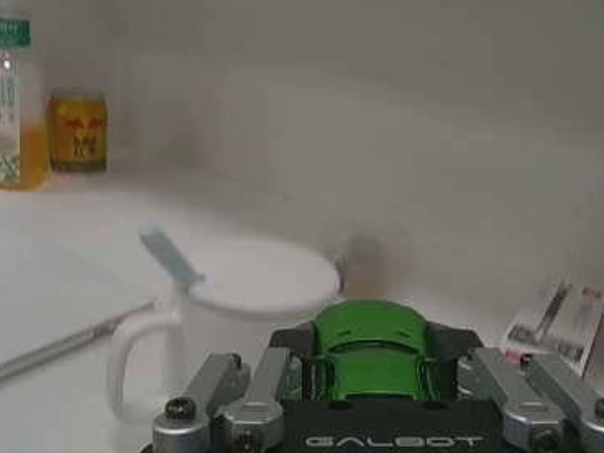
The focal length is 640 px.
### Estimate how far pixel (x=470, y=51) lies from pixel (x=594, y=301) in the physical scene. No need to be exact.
25 centimetres

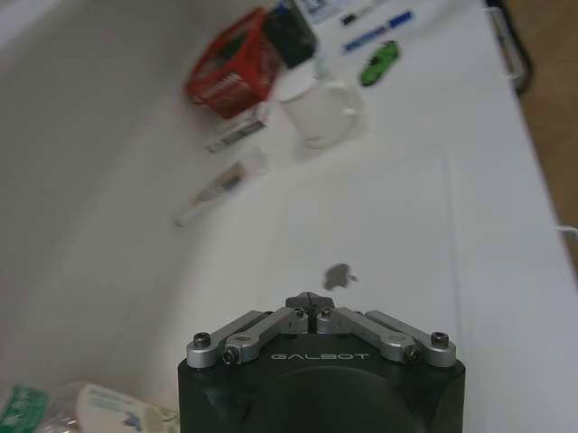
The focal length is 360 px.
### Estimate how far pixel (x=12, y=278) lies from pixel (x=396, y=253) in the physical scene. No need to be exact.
47 centimetres

